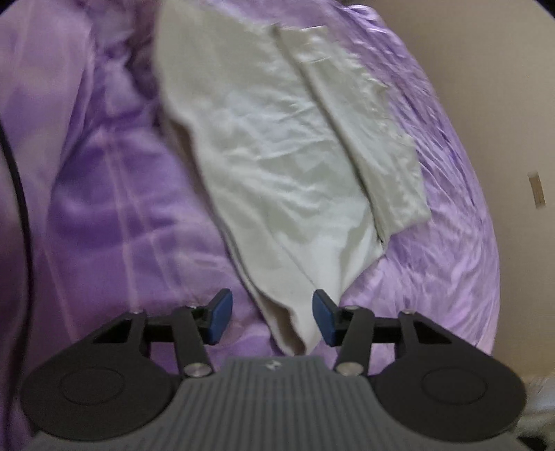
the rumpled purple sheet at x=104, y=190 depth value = 137 mm
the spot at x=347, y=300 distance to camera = 320 mm
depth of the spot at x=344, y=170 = 398 mm
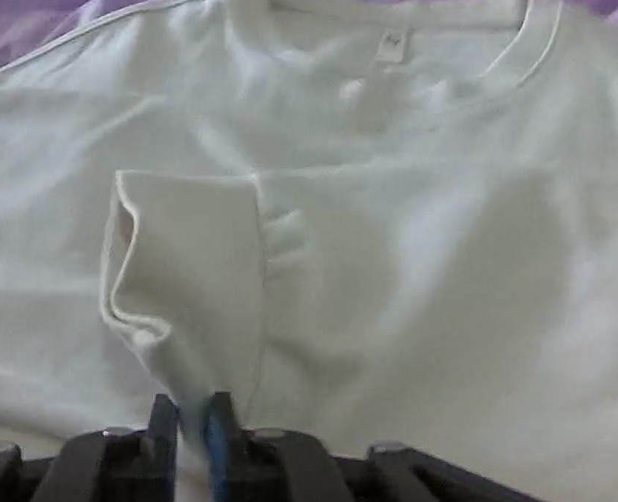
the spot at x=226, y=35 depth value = 268 mm
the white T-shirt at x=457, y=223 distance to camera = 199 mm
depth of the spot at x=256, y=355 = 147 mm
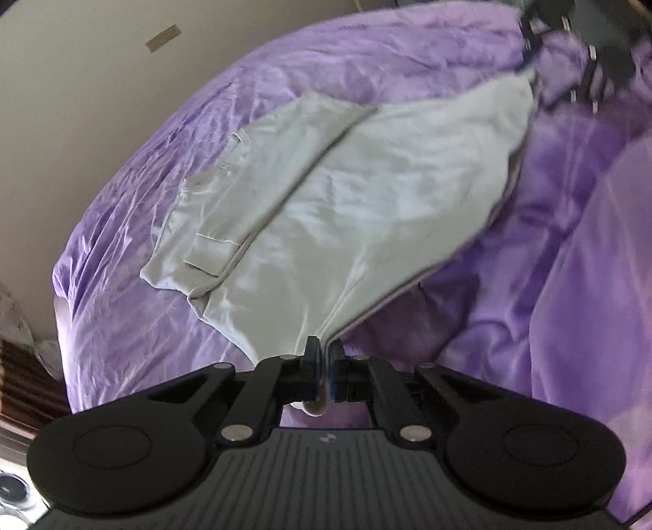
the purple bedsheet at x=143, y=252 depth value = 535 mm
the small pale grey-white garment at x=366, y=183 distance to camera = 376 mm
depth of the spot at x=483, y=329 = 200 mm
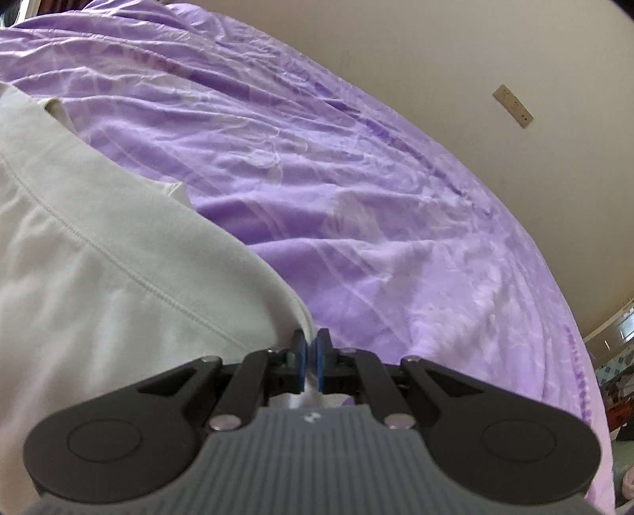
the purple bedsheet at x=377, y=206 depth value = 321 mm
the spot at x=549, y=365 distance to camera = 299 mm
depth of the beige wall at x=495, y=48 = 933 mm
